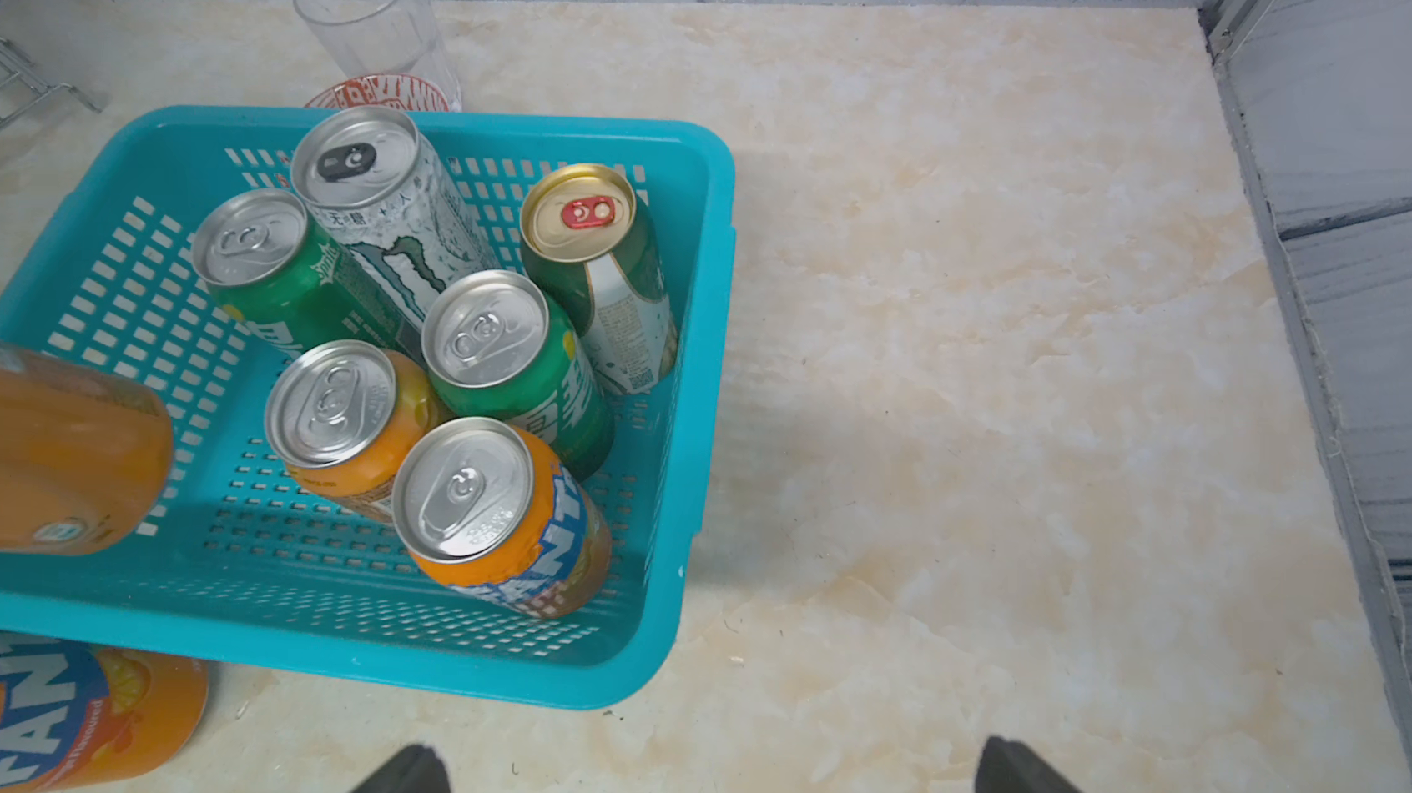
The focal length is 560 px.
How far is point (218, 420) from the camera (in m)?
0.34
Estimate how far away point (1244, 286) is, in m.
0.34
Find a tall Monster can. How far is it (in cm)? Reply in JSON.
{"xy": [371, 181], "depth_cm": 22.0}
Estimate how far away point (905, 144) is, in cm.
39.9
